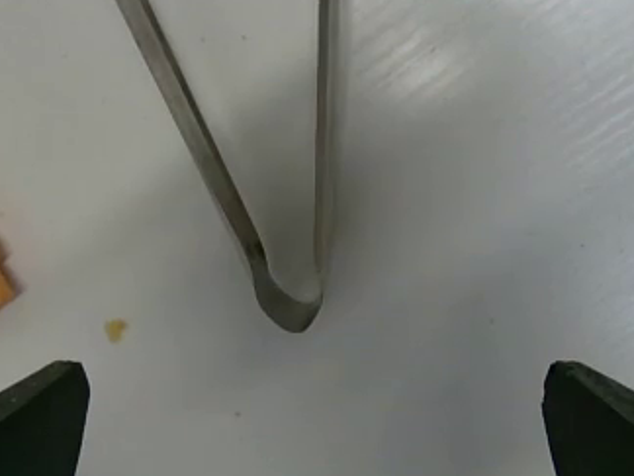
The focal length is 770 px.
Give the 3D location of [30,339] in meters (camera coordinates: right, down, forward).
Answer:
(-0.104, 0.037, 0.279)

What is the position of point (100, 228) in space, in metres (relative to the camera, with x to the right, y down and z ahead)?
(-0.073, -0.003, 0.262)

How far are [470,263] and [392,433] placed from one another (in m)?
0.07

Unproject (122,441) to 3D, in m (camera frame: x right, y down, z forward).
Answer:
(-0.072, 0.075, 0.283)

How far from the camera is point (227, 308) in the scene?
26.1 centimetres

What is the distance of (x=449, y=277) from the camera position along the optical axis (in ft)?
0.80

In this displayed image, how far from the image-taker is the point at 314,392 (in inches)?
10.34

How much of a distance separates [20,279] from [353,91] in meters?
0.14

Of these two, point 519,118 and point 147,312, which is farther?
point 147,312

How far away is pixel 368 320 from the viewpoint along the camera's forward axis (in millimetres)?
252

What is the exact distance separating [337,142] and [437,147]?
0.03m

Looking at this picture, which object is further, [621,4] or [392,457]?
[392,457]

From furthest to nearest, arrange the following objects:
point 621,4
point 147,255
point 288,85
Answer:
point 147,255 > point 288,85 > point 621,4

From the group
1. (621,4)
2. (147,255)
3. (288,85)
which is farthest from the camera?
(147,255)

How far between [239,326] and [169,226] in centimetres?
4.1

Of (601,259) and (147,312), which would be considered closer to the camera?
(601,259)

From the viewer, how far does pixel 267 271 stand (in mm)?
254

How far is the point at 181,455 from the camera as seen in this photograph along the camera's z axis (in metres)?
0.28

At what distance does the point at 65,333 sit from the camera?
0.28m

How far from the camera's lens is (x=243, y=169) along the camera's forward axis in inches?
9.73

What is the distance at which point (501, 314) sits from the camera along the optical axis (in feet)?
0.80

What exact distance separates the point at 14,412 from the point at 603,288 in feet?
0.59

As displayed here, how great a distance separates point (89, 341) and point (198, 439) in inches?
2.07
